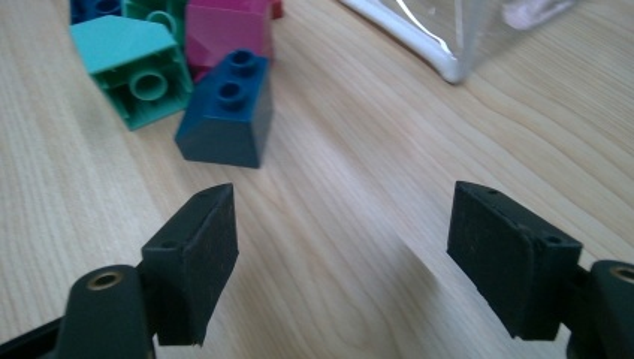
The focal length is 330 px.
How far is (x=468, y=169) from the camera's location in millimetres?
134

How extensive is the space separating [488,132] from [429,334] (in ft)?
0.299

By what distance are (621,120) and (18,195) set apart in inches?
10.15

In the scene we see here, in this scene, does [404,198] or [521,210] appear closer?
[521,210]

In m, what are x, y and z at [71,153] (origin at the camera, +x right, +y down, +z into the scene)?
(-0.099, -0.011, 0.130)

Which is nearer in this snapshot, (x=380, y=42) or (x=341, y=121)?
(x=341, y=121)

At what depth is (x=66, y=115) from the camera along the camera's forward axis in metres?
0.140

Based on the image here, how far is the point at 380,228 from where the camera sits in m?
0.120

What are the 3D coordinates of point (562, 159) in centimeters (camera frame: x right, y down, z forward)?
(10.6, -0.9, 13.9)

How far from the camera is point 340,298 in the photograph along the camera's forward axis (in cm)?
10.7

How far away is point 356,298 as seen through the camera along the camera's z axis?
10.7 centimetres

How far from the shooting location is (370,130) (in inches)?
5.59

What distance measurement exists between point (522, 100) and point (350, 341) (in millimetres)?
136

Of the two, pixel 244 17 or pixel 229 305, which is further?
pixel 244 17

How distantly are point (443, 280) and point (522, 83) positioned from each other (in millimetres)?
113

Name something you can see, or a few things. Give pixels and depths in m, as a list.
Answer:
- magenta brick (228,29): 0.126 m
- teal brick (138,63): 0.120 m
- dark blue sloped brick (225,112): 0.110 m

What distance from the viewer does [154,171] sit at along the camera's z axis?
12.8 centimetres

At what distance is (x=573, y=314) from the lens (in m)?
0.063
